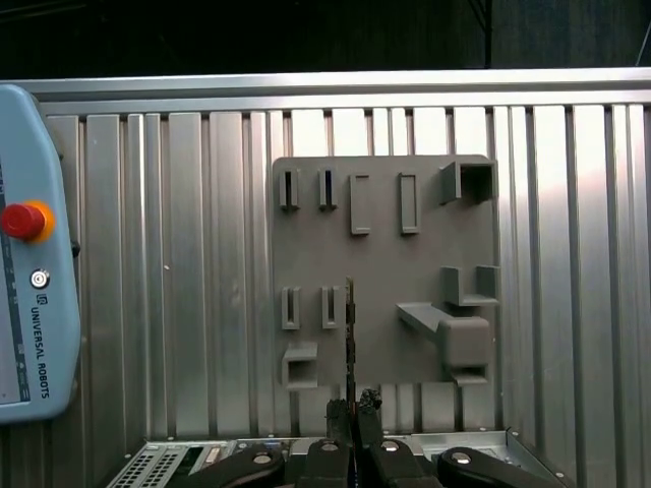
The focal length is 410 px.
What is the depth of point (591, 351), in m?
0.39
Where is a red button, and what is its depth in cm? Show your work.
Location: (21, 221)
Endpoints: (22, 204), (22, 239)
Span in the image = 239 - 204 = 35 px
Actual span ≈ 2.8 cm
Distance from the camera = focal length · actual span / span in the image = 410 · 2.8 / 35 = 32.8 cm
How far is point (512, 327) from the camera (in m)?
0.39
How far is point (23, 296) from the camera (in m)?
0.34
